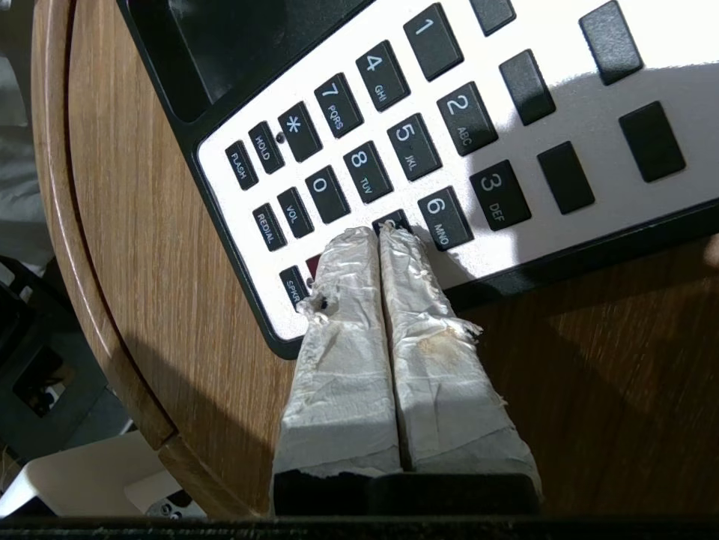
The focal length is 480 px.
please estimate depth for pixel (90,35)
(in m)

0.212 meters

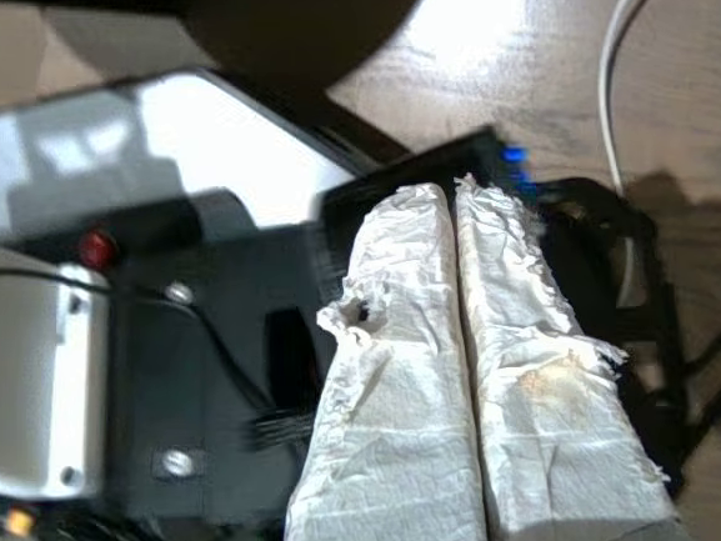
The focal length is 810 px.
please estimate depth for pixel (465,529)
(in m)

0.075 meters

